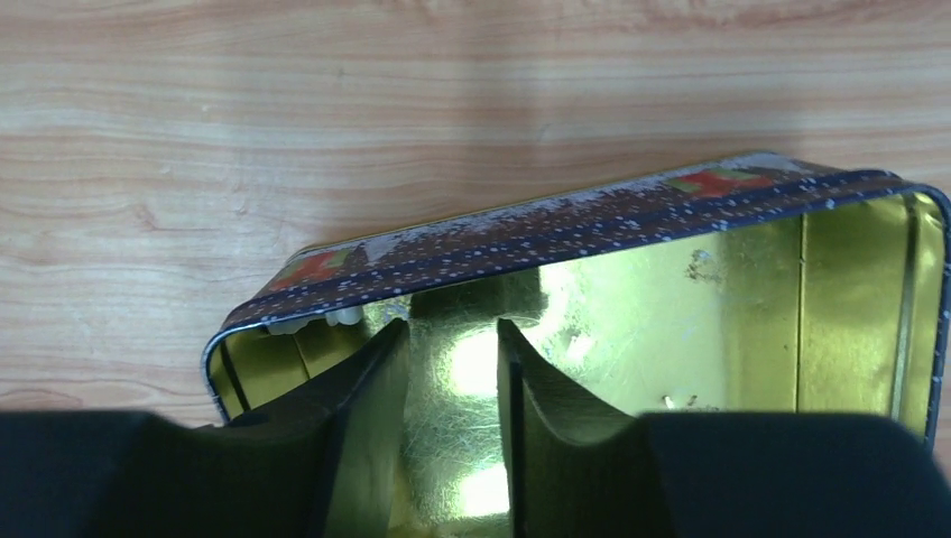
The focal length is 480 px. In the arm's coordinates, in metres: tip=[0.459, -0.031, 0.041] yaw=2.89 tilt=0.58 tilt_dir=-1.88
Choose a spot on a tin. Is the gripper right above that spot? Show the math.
Tin: pixel (728, 283)
Where the gripper would land: (451, 314)
Error right in the image ≈ 0.091 m
Error up in the image ≈ 0.011 m
Image right, in the arm's axes = (cos(yaw), sin(yaw)) = (cos(2.89), sin(2.89)) = (-0.969, 0.249)
Image up, in the arm's axes = (-sin(yaw), cos(yaw)) = (-0.249, -0.969)
Move = error right × image right + error up × image up = 0.091 × (-0.969, 0.249) + 0.011 × (-0.249, -0.969) = (-0.091, 0.012) m
New position = tip + move = (0.459, -0.031) + (-0.091, 0.012) = (0.368, -0.019) m
Distance to move = √((-0.091)² + 0.012²) = 0.092 m
Lined up (within 0.02 m)? 0.092 ≥ 0.02, so no
